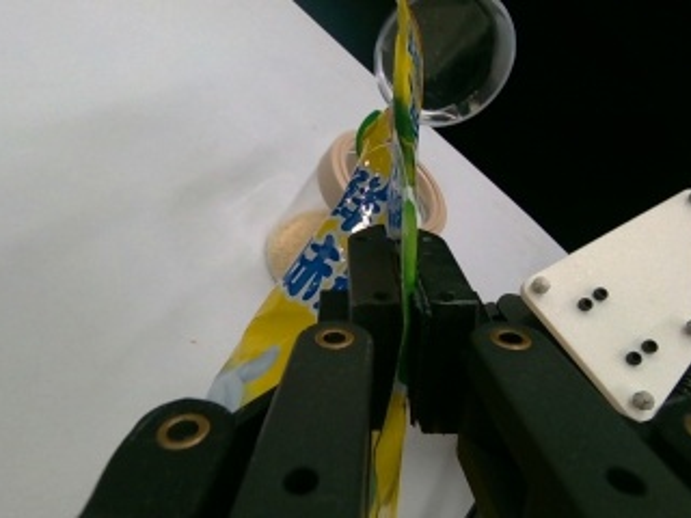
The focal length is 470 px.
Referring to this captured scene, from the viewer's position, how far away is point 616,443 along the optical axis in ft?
0.174

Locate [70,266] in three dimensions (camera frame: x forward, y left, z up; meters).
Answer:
(0.239, 0.142, -0.004)

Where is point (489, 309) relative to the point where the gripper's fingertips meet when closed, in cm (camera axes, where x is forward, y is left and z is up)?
(9.7, -5.4, -1.6)

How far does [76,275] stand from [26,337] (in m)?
0.039

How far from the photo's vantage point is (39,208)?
0.810ft

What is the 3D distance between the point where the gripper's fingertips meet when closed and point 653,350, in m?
0.099

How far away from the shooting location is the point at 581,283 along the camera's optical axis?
0.160 m

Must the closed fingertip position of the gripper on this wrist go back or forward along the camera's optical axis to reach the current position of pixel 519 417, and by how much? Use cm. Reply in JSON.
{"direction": "back", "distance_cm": 5.5}

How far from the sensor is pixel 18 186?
247mm

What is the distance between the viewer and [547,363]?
68 mm

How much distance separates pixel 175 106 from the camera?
1.116ft

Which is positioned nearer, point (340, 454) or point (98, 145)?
point (340, 454)

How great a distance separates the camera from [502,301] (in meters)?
0.212

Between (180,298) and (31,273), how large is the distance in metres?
0.072

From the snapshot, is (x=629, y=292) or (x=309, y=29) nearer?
(x=629, y=292)

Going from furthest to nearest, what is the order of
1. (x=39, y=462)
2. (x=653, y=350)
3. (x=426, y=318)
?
(x=39, y=462) → (x=653, y=350) → (x=426, y=318)

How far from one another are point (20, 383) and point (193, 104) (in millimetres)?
228

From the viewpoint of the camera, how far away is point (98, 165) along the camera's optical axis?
0.918 ft

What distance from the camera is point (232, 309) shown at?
0.276 m

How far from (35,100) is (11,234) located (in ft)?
0.324

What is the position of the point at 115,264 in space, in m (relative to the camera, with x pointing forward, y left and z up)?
(0.253, 0.125, -0.003)

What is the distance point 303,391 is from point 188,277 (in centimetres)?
22.7

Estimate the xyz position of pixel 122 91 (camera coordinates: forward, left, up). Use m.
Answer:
(0.321, 0.155, 0.116)

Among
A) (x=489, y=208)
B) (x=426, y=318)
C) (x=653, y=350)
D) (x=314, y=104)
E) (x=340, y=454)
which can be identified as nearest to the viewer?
(x=340, y=454)

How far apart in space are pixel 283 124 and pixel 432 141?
0.190 metres

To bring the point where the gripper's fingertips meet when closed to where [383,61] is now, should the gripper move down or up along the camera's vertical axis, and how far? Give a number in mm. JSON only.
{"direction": "up", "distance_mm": 121}

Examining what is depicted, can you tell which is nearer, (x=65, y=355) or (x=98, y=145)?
(x=65, y=355)
